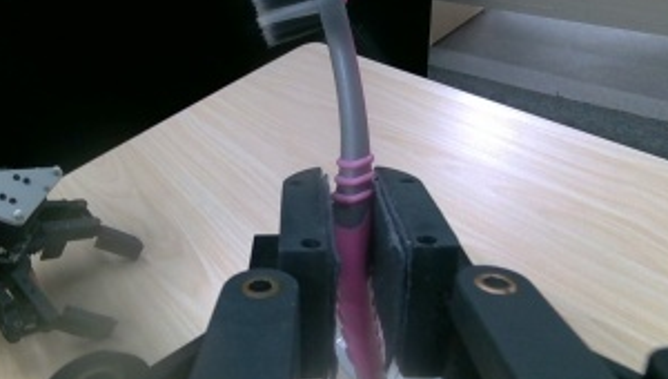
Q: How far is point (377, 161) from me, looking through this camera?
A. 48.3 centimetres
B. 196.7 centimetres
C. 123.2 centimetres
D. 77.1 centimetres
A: A
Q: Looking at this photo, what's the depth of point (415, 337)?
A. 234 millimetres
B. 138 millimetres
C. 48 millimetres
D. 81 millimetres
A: D
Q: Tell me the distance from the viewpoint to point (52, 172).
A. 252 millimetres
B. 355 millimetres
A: B
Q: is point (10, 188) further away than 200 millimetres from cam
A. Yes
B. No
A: A
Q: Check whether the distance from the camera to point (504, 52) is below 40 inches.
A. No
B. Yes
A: A
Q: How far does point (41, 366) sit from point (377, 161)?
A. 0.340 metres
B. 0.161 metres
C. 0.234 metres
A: A
